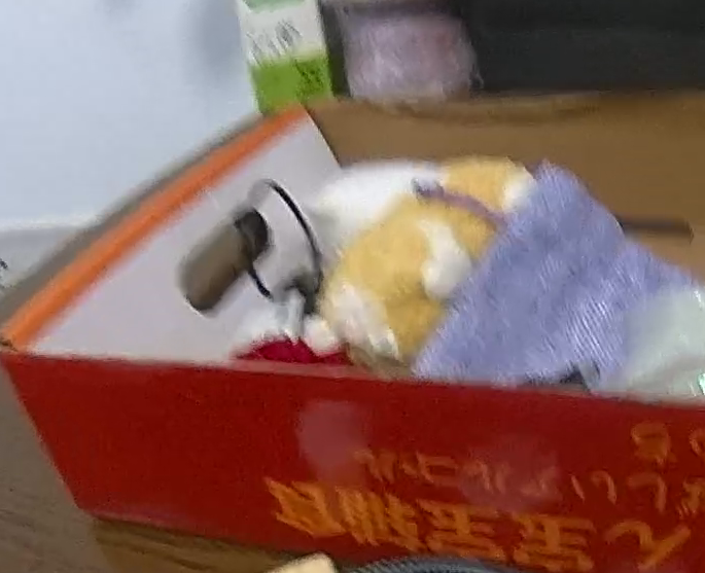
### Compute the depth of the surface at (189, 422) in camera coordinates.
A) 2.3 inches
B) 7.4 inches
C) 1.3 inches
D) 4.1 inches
B

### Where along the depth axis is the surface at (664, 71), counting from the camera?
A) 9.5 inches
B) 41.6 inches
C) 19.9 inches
C

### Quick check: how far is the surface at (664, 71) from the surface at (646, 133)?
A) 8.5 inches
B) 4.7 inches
A

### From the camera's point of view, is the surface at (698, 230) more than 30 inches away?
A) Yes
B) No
B

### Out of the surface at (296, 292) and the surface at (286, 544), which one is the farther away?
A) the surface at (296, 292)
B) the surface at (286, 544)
A

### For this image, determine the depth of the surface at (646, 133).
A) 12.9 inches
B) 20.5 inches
A

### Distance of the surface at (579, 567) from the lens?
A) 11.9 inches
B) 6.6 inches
B

